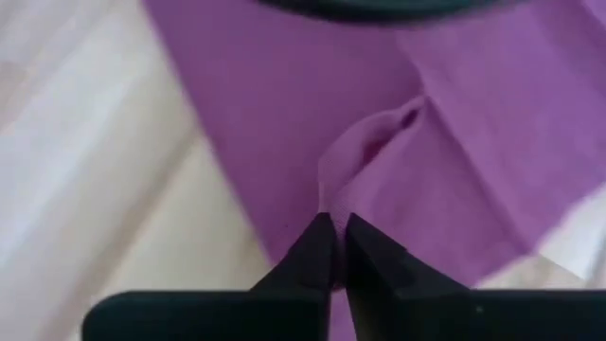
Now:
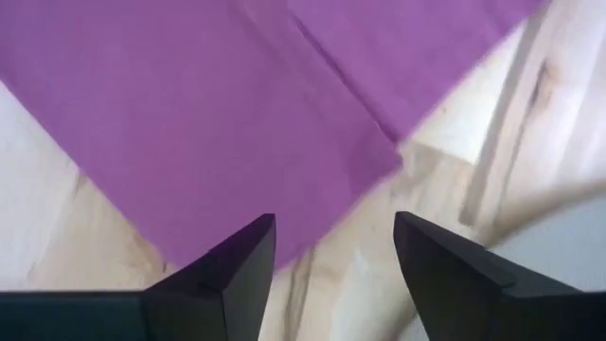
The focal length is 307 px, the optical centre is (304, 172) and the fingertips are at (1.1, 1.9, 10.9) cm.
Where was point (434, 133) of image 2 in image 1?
[551, 248]
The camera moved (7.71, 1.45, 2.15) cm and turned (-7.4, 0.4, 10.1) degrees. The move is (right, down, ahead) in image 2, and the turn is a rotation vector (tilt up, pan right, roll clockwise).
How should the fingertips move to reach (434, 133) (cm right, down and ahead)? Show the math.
Same point in image 1: (551, 248)
Lens distortion: small
Without the rotation = (551, 248) rotated by (7.4, -0.4, -10.1) degrees = (550, 164)
Disparity in x = 550 - 434 = 116 px
Pixels from centre = 550 - 304 = 246 px
Depth = (focal length · move right - pixels from centre · move ahead) / disparity = (307 · 7.71 - 246 · 2.15) / 116 = (2366.97 - 528.9) / 116 = 1838.07 / 116 = 15.8 cm
Right of the camera = (x - centre x) · depth / focal length = (434 - 304) · 15.8 / 307 = 6.7 cm
Down from the camera = (y - centre y) · depth / focal length = (133 - 172) · 15.8 / 307 = -2.0 cm
From the fingertips = (right, down, depth) - fingertips = (6.7, -2.0, 15.8) - (1.1, 1.9, 10.9) = (5.6, -3.9, 4.9) cm
Between the fingers? no
